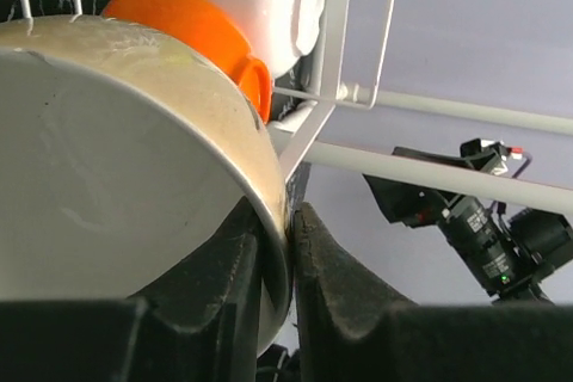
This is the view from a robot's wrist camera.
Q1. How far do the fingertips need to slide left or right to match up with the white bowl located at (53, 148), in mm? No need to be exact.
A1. 71 mm to the left, approximately.

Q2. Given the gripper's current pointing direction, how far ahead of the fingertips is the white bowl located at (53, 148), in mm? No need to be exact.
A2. Estimated 20 mm.

